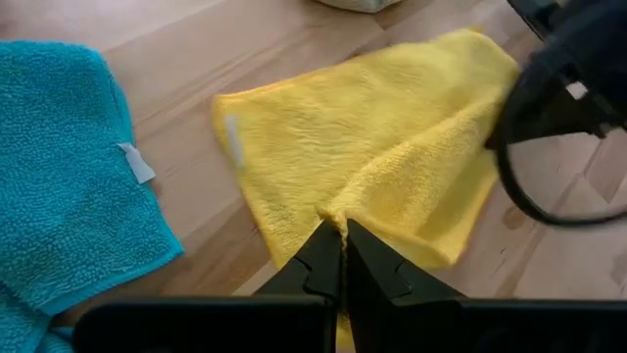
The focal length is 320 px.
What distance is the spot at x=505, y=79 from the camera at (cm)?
28.4 centimeters
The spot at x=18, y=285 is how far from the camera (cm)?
14.4 centimeters
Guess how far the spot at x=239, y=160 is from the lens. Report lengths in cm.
21.7 centimeters
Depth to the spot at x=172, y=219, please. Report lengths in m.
0.195 meters
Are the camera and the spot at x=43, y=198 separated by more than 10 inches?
nope
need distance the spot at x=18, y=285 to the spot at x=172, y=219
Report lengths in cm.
7.4 centimeters
